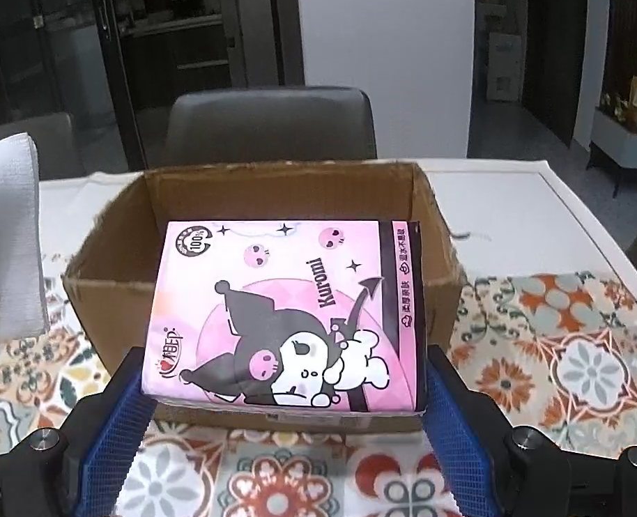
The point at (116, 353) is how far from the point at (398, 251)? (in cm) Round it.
22

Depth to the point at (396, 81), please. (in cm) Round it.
136

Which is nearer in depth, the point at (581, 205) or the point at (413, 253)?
point at (413, 253)

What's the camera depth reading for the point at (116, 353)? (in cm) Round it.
26

